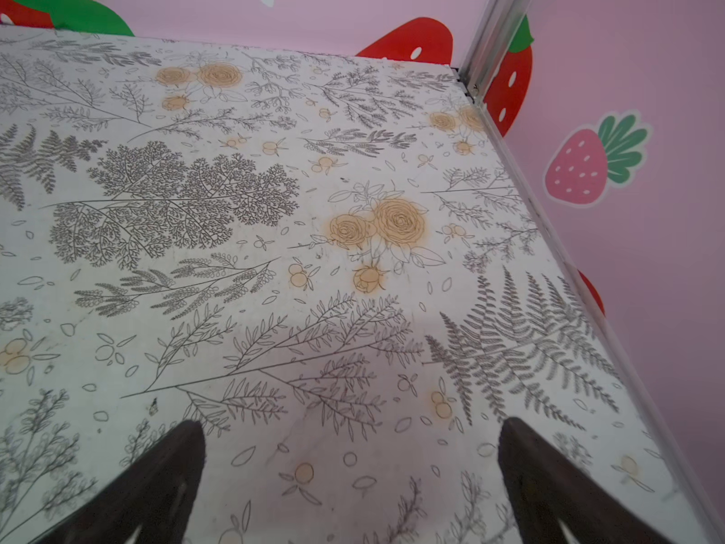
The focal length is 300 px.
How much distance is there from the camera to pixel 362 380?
17.2 centimetres

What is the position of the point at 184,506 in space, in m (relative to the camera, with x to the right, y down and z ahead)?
(-0.051, 0.063, 0.086)

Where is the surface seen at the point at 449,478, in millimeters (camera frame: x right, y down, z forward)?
(43, 97, 157)

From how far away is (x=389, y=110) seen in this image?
0.311 metres

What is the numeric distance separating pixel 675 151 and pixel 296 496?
0.324 meters

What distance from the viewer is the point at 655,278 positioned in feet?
0.796

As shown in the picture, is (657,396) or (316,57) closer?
(657,396)

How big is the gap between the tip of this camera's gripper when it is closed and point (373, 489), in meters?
0.071

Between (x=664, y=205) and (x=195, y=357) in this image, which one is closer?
(x=195, y=357)

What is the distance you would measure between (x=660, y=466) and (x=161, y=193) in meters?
0.346

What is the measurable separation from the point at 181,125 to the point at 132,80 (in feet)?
0.252

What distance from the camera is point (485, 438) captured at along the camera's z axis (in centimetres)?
17.0

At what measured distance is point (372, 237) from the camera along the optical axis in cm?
22.3

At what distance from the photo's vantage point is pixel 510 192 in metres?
0.280

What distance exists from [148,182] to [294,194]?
4.08 inches

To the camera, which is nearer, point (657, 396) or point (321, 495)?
point (321, 495)

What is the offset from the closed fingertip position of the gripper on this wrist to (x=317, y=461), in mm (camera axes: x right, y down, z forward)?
(-18, 37, 53)

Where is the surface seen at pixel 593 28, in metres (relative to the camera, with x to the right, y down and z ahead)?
(0.208, -0.205, 0.281)

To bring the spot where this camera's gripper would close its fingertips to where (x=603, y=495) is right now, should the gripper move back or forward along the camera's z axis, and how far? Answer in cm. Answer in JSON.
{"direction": "back", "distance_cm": 2.8}

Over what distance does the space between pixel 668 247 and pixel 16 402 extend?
40.6cm

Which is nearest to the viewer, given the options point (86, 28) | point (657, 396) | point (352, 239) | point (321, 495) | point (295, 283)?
point (321, 495)

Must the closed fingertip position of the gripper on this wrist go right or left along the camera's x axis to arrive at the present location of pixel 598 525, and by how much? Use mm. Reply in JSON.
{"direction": "right", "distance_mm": 50}

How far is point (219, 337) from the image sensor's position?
16.7 centimetres

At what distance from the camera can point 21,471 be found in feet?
0.409

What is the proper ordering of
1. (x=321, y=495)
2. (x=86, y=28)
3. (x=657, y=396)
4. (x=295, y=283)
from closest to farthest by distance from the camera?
1. (x=321, y=495)
2. (x=295, y=283)
3. (x=657, y=396)
4. (x=86, y=28)

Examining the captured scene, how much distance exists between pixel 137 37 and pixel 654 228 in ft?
1.633

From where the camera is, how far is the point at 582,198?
0.972 feet
